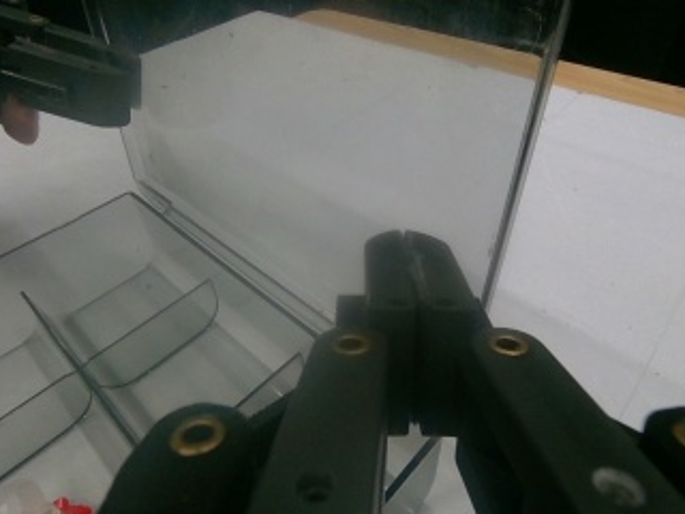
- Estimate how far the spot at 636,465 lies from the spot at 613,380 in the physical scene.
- Measured point to point, the spot at 613,380 and the spot at 636,465 are 15.4 cm apart.
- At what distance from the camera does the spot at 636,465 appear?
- The depth of the spot at 636,465 is 4.7 cm.
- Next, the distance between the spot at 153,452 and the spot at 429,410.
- The distance of the spot at 153,452 from the spot at 429,410 is about 4.5 cm.
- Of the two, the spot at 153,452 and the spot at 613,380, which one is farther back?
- Between the spot at 153,452 and the spot at 613,380, the greater distance from the camera belongs to the spot at 613,380.
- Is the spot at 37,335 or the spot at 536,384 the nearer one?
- Of the spot at 536,384 and the spot at 37,335, the one nearer the lens is the spot at 536,384.
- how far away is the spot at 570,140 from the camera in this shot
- Along the camera's viewing axis, the spot at 570,140 is 30.5 cm out.
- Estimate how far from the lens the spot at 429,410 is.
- From the lens, the spot at 429,410 is about 7.9 cm away.
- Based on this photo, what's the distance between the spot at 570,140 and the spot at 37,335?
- The spot at 570,140 and the spot at 37,335 sit about 32.8 cm from each other.
